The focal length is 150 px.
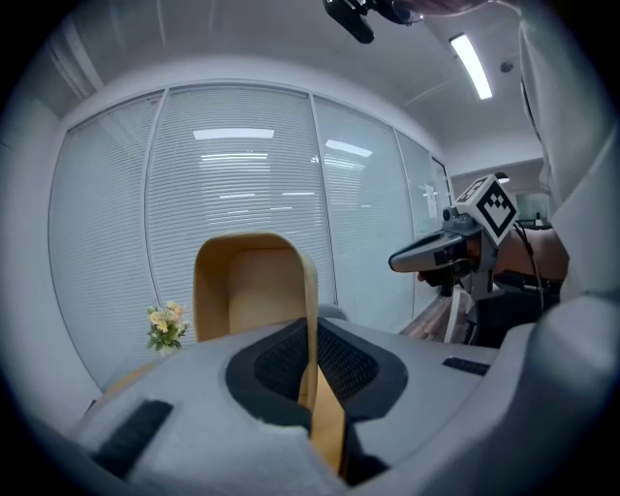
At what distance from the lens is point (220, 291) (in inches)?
4.97

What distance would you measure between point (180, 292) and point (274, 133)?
107.2 centimetres

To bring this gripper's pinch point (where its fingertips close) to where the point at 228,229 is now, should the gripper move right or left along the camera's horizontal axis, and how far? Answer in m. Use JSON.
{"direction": "left", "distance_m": 0.436}

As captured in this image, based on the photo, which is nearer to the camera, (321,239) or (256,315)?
(256,315)

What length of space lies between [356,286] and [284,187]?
85.7 centimetres

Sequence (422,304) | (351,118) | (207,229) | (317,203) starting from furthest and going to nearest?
(422,304)
(351,118)
(317,203)
(207,229)

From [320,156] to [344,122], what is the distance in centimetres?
49.1

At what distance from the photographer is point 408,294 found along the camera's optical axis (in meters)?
1.358

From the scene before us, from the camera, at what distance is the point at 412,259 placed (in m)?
0.167

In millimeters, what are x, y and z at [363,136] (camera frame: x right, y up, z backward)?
(480, 990, -1078)

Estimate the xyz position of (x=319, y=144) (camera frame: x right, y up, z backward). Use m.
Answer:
(0.065, 0.713, -0.899)

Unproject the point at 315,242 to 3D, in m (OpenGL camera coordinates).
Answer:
(0.034, 0.025, -0.914)

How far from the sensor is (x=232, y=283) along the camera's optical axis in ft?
0.418

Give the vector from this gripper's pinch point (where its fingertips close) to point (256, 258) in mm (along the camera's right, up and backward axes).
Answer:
(-55, 43, -14)

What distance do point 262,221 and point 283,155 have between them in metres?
0.438

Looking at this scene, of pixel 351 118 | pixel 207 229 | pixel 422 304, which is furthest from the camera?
pixel 422 304

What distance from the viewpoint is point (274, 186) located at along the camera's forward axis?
802mm

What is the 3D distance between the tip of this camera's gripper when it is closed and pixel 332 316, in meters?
0.797

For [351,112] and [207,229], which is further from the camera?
[351,112]

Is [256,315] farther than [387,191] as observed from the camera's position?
No

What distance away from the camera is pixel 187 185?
59.6 centimetres

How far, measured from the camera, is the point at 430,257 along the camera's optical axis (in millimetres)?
150

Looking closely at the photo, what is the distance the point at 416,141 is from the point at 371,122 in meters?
0.898

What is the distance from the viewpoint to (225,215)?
69.6 centimetres

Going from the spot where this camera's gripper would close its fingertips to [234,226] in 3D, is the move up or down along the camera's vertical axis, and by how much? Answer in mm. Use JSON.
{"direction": "up", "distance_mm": 162}

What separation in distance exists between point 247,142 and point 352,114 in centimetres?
100.7

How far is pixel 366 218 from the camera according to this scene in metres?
1.076
